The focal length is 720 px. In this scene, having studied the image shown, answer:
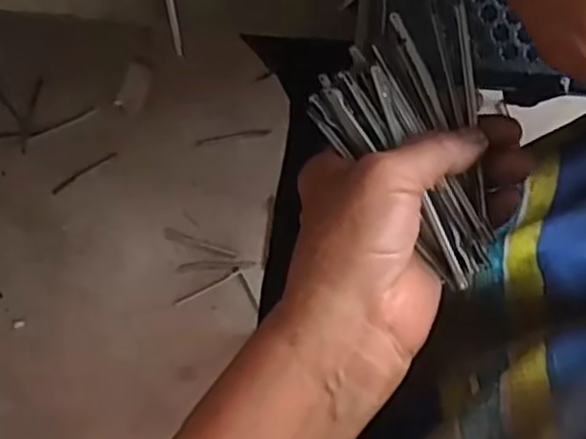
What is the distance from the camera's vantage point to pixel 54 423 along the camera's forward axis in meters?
0.990

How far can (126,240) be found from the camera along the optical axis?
971 mm

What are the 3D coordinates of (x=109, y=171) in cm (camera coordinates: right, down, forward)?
(-24.7, -6.5, 97.5)

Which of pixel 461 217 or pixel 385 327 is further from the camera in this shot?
pixel 461 217

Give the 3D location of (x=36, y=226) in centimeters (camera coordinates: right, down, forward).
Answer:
(-34.5, 0.9, 98.1)

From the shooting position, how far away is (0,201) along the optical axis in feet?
3.227

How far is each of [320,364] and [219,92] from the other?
0.713 metres

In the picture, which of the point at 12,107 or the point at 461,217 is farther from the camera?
the point at 12,107

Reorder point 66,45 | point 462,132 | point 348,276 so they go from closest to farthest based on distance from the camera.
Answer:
point 348,276
point 462,132
point 66,45

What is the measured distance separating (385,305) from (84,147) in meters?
0.779

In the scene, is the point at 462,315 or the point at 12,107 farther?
the point at 12,107

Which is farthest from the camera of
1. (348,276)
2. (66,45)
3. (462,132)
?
(66,45)

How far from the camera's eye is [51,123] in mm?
982

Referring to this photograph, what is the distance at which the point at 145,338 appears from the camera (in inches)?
38.28

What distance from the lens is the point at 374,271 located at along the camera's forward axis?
0.915 feet

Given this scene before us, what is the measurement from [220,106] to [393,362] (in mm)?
707

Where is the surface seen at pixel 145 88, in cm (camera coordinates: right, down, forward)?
(-19.6, -17.4, 95.4)

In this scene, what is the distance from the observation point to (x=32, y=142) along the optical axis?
0.984 m

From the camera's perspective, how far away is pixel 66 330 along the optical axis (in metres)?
0.974

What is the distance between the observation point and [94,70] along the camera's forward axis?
959 millimetres

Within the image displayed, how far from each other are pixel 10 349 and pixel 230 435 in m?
0.790

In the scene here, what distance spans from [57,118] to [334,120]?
2.443 ft

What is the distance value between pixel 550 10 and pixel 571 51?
1.8 cm
